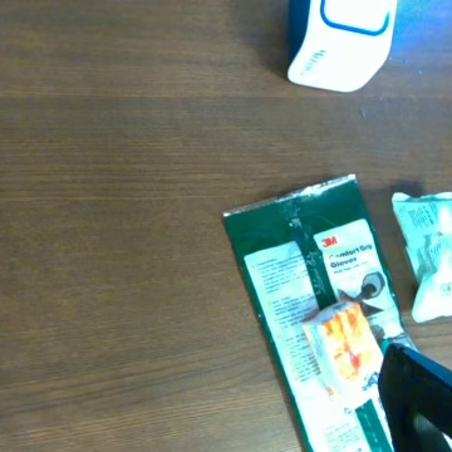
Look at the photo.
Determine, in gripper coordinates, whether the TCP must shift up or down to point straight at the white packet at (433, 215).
down
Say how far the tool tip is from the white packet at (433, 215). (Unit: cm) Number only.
37.6
